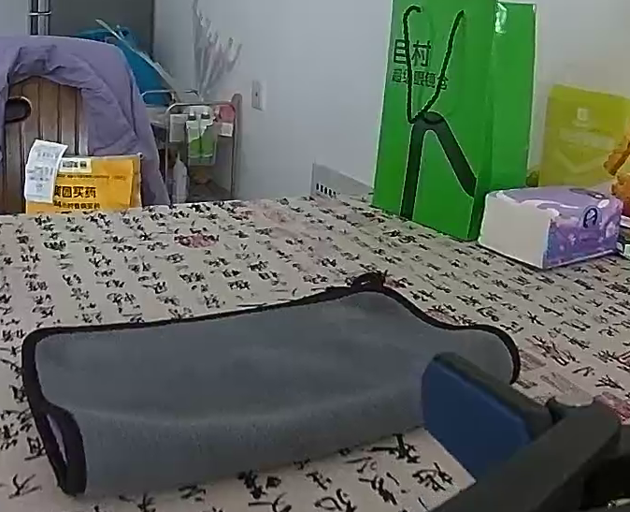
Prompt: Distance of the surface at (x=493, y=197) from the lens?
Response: 75.0 cm

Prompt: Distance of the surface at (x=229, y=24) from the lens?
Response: 235.4 cm

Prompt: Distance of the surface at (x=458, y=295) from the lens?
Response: 63.7 cm

